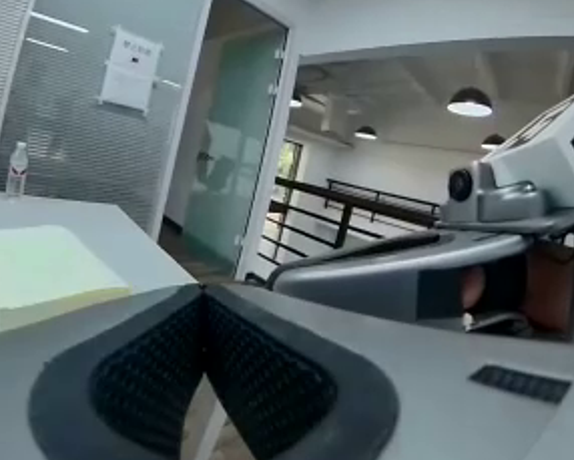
Q1. Tell me the distance between the camera and the spot at pixel [219, 187].
[A] 3.84 m [B] 2.65 m
A1. B

Q2. What's the straight distance from the spot at pixel [219, 187] over to the spot at pixel [322, 119]?
[A] 1.77 m [B] 2.87 m
A2. B

Q3. depth of the spot at pixel [95, 85]
[A] 2.08 m [B] 1.32 m
A3. B

Q4. Let me know the depth of the spot at pixel [9, 121].
[A] 0.67 m [B] 1.05 m
A4. B

Q5. I want to know how far the spot at pixel [237, 242] is from the camera.
[A] 6.42 m [B] 2.61 m [C] 4.09 m [D] 10.07 m
A5. B

Q6. Could you check if the spot at pixel [239, 346] is closer to the camera than 0.04 m?
[A] No [B] Yes
A6. A

Q7. Please determine whether the spot at pixel [438, 294] is closer to the camera than the spot at pixel [322, 119].
[A] No [B] Yes
A7. B

